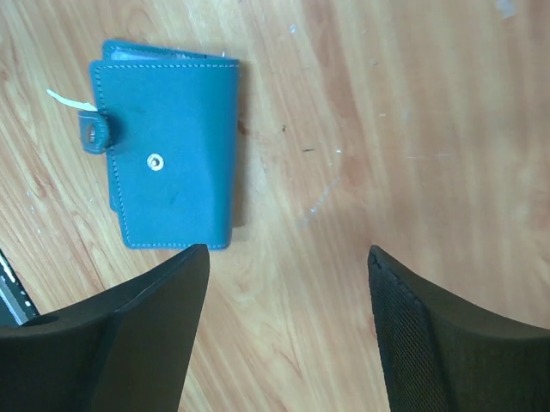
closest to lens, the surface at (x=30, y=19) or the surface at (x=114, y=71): surface at (x=114, y=71)
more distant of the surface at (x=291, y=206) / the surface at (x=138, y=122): surface at (x=291, y=206)
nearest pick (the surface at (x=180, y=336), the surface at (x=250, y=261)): surface at (x=180, y=336)
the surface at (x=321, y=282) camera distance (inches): 9.5
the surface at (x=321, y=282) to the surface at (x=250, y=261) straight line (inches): 1.9
